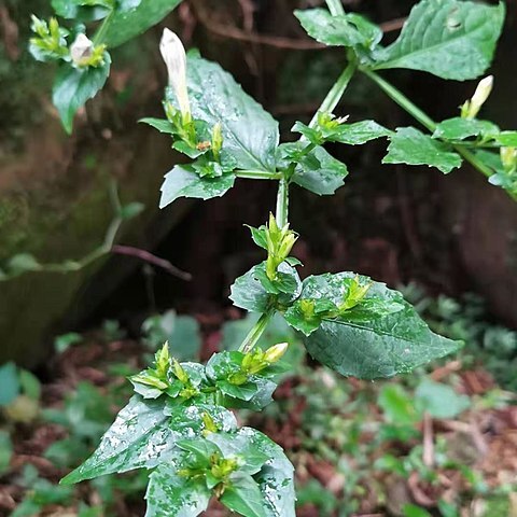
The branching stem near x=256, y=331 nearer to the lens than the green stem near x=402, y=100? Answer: yes
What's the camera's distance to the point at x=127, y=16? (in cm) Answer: 42.7 cm
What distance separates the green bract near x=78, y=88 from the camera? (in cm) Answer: 40.8 cm
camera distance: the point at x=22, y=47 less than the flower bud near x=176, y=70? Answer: no
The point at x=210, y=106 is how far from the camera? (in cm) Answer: 41.5 cm
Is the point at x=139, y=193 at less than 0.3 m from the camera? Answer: no
